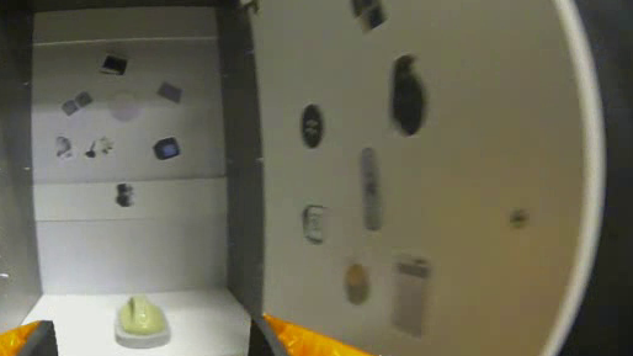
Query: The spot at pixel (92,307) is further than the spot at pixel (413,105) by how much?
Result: 29.8 centimetres
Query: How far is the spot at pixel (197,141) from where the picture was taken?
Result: 69.8 centimetres
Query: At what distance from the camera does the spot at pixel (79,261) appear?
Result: 60.6 centimetres
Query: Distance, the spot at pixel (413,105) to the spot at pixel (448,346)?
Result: 15.8 centimetres
